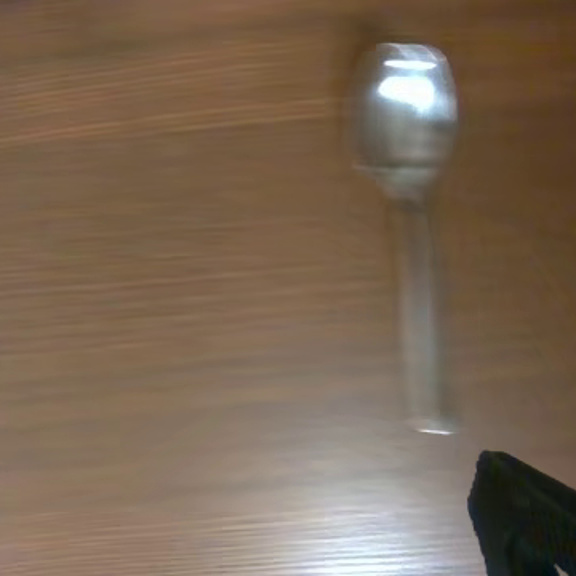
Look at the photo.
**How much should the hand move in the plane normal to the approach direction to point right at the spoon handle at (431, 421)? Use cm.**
right: 11.1cm, down: 10.7cm

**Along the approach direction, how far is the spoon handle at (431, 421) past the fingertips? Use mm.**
147mm

